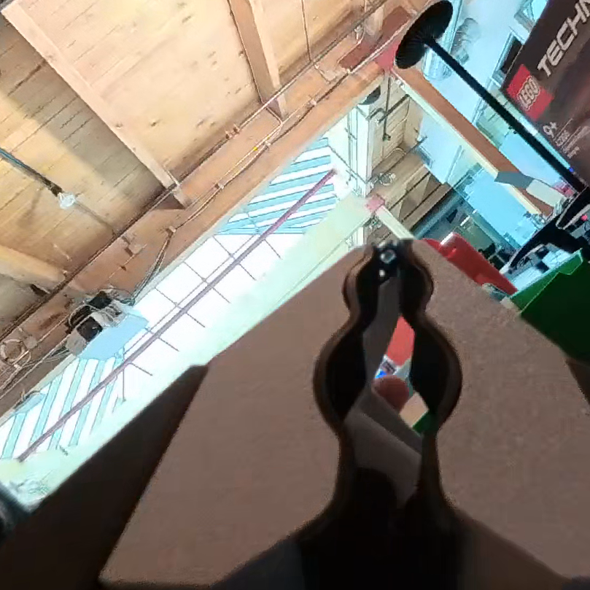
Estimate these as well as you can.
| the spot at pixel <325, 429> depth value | 3.3 in. |
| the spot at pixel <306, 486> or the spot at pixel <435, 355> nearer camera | The spot at pixel <306, 486>. |
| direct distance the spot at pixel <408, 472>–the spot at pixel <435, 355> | 3.2 in. |
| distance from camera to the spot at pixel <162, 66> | 173.7 in. |
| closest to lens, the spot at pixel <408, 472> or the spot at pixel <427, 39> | The spot at pixel <408, 472>. |
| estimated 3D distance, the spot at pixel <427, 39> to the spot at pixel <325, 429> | 127.3 in. |
